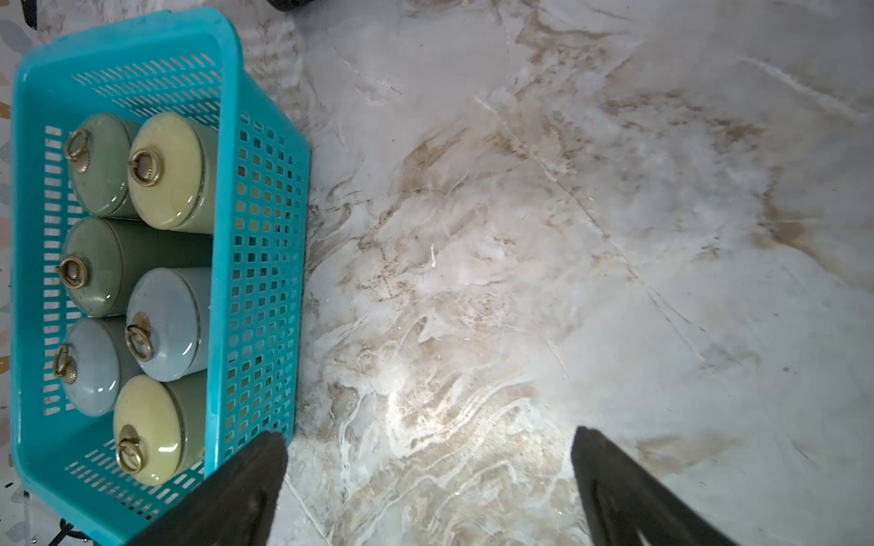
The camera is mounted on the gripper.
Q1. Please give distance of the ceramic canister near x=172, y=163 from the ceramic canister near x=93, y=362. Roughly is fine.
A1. 175 millimetres

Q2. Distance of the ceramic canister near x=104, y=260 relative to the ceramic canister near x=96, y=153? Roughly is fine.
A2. 79 millimetres

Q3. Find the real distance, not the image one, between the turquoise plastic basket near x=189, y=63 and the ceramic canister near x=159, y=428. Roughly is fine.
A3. 238 millimetres

